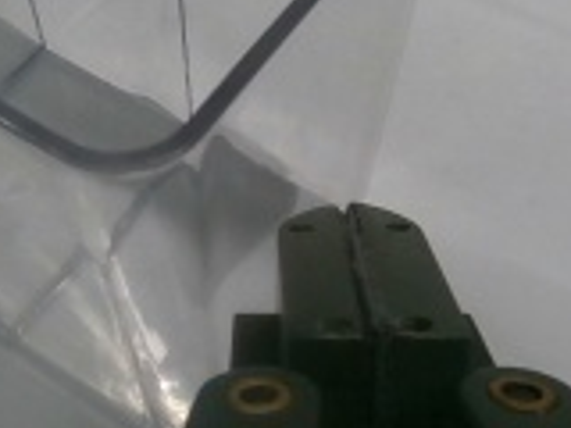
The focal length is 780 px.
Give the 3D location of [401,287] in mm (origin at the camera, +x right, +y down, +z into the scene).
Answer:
(13, 8, 86)

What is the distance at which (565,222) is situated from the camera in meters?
0.161

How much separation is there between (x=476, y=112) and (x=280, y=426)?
4.93 inches

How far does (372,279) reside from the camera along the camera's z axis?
0.290ft

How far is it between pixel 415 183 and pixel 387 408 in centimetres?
9.4

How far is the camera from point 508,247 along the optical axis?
158 mm

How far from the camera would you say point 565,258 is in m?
0.157

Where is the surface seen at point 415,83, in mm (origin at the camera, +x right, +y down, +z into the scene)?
(30, -30, 180)

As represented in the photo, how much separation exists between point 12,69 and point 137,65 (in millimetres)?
30

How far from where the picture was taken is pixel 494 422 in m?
0.067

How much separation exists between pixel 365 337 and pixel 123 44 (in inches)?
5.27

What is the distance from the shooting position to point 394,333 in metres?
0.077

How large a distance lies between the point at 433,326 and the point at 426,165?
93mm

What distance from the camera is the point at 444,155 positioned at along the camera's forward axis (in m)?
0.170

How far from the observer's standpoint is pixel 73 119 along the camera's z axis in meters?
0.177

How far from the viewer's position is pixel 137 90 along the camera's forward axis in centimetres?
18.4

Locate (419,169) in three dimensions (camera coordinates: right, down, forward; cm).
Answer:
(2.9, -1.0, 16.7)
